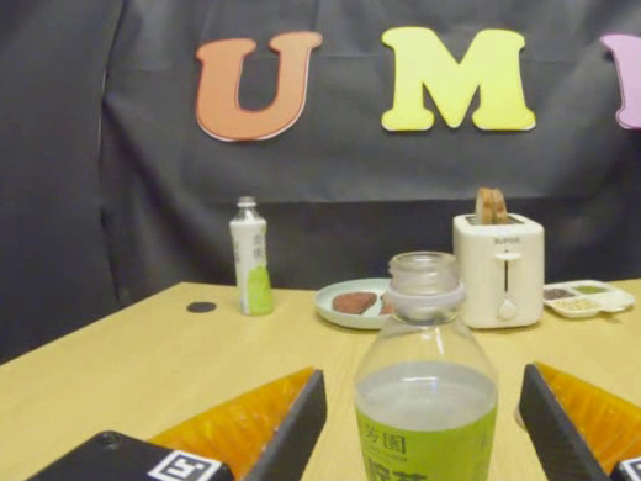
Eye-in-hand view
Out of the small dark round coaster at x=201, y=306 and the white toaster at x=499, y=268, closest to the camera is the white toaster.
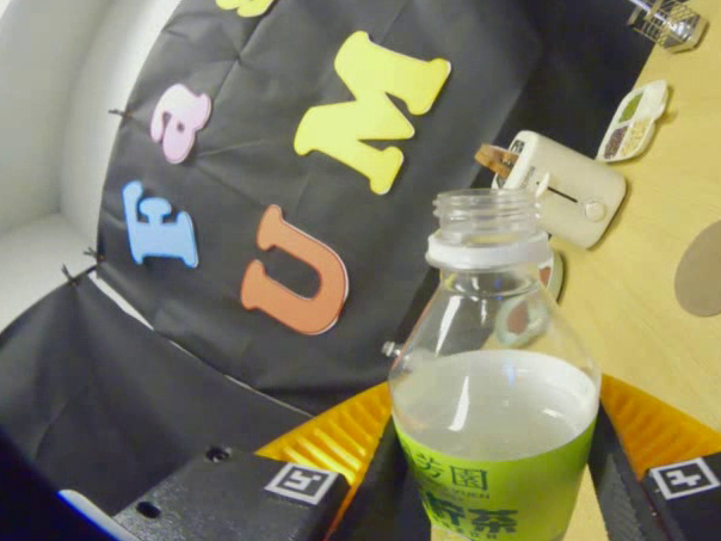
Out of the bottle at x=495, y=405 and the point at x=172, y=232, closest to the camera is the bottle at x=495, y=405.
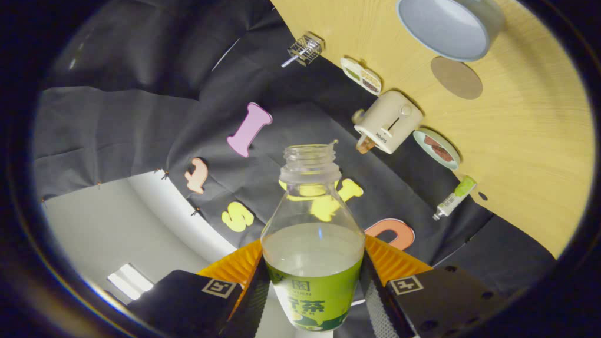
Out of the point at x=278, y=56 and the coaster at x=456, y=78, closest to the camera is the coaster at x=456, y=78.
